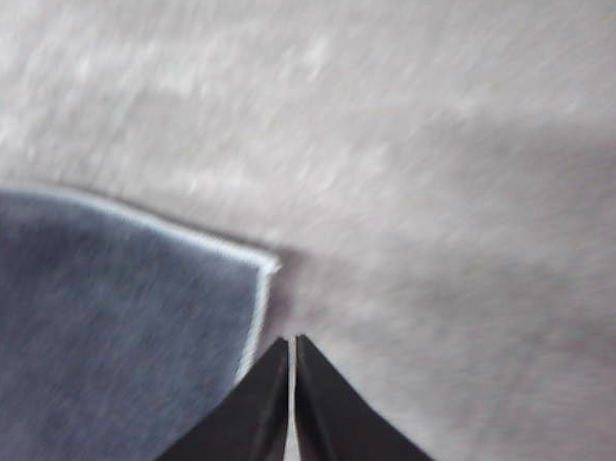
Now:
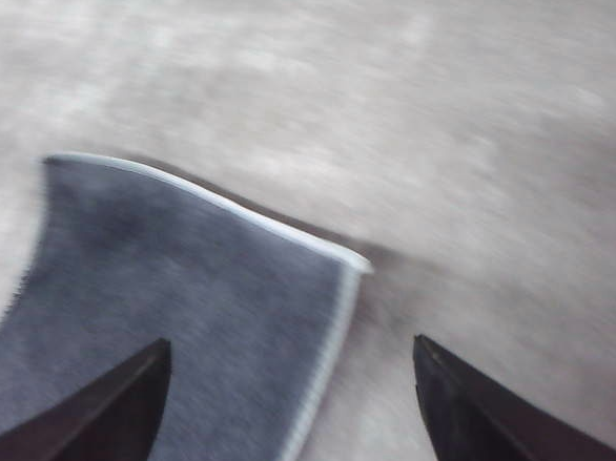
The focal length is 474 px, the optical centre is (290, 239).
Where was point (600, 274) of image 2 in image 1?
[475, 254]
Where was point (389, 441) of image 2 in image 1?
hidden
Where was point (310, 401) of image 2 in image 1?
hidden
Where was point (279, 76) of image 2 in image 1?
[194, 98]
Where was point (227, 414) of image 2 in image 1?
[159, 420]
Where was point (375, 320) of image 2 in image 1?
[290, 315]
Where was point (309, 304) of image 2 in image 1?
[231, 307]
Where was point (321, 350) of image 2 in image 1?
[243, 348]
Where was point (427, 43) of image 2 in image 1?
[323, 63]
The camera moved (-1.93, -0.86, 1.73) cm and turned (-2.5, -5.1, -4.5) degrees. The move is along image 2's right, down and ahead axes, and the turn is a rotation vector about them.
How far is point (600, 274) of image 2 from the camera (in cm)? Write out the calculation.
In image 1: (475, 254)
Lens distortion: small
With the camera's turn undone = (475, 254) rotated by (2.5, 5.1, 4.5) degrees = (524, 250)
Disparity in x = 524 − 600 = -76 px
Pixels from centre = 524 − 290 = 234 px
Depth = (focal length × move right − pixels from centre × move ahead) / disparity = (474 × (-1.93) − 234 × 1.73) / (-76) = (-914.82 − 404.82) / (-76) = -1319.64 / (-76) = 17.4 cm
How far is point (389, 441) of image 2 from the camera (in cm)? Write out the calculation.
In image 1: hidden, so can't triangulate
Estimated depth ≈ 18.8 cm
